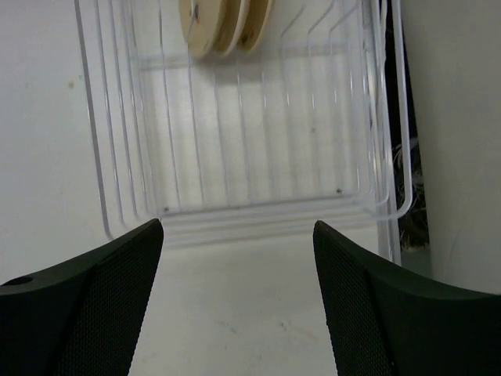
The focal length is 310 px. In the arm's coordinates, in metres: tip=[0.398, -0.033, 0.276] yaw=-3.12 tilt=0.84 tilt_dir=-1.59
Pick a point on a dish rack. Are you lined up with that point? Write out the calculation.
Dish rack: pixel (267, 141)
Going straight down, the gripper lands at: (238, 195)
Gap right in the image ≈ 0.038 m
Gap up in the image ≈ 0.072 m
Image right, in the arm's axes = (cos(yaw), sin(yaw)) = (cos(-3.12), sin(-3.12)) = (-1.000, -0.022)
Image up, in the arm's axes = (-sin(yaw), cos(yaw)) = (0.022, -1.000)
Move = gap right * image right + gap up * image up = 0.038 * (-1.000, -0.022) + 0.072 * (0.022, -1.000) = (-0.036, -0.073) m
New position = tip + move = (0.398, -0.033) + (-0.036, -0.073) = (0.362, -0.106) m
Length of the move = sqrt((-0.036)^2 + (-0.073)^2) = 0.081 m
Lined up (within 0.02 m)? 0.081 >= 0.02, so no
